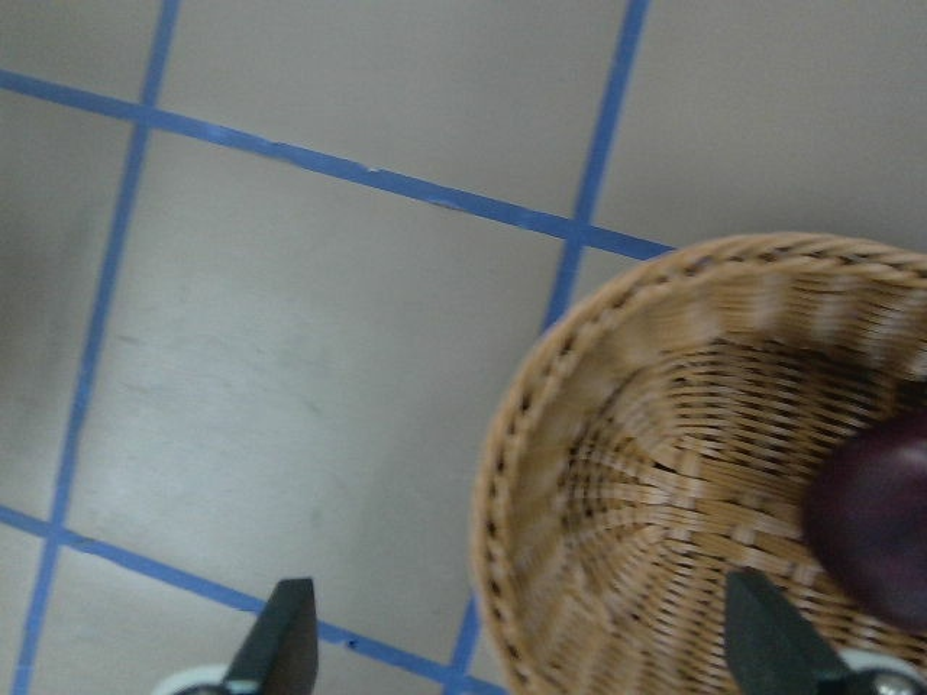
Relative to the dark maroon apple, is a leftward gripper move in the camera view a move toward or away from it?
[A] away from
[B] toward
A
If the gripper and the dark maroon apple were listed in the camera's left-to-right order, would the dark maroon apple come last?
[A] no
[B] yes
B
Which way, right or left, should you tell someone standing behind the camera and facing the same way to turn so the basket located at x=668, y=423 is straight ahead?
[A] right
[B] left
A
